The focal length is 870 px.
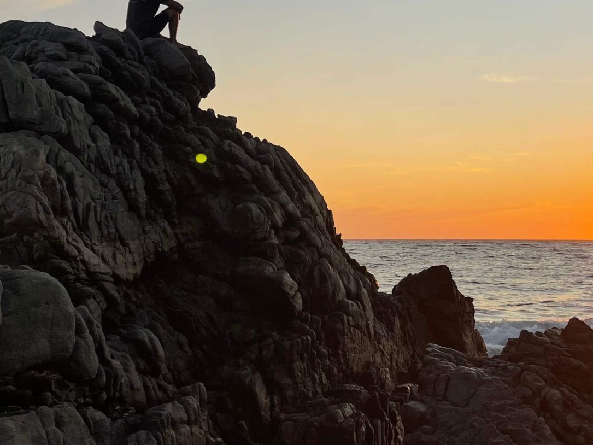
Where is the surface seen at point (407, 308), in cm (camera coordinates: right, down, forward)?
(230, 177, 1784)

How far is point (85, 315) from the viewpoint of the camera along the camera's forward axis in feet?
37.9

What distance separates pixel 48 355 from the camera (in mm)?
10503

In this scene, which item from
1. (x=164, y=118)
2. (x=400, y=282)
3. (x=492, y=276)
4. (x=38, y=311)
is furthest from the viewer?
(x=492, y=276)

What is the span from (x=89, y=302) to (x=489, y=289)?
160 ft

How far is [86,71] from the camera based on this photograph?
566 inches

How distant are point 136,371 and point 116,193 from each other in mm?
2815

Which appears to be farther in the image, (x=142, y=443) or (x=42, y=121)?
(x=42, y=121)

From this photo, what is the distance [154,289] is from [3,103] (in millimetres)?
3398

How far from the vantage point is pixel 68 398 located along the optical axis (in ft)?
35.3

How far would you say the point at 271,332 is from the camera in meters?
13.9

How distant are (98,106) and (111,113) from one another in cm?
21

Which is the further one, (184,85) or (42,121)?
(184,85)

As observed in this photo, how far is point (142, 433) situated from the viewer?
10.8 m

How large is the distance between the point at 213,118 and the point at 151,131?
171 cm

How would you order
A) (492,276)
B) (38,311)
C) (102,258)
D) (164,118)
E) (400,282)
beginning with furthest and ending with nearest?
1. (492,276)
2. (400,282)
3. (164,118)
4. (102,258)
5. (38,311)

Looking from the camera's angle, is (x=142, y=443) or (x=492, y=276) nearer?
(x=142, y=443)

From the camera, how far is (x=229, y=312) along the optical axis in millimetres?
13877

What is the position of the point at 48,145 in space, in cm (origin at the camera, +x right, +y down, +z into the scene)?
(-335, -108, 1276)

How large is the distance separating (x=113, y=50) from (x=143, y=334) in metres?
5.34

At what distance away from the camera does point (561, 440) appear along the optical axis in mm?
11377

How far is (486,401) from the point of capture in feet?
38.0

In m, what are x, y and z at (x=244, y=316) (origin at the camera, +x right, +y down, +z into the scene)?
(-0.76, 1.46, 13.85)
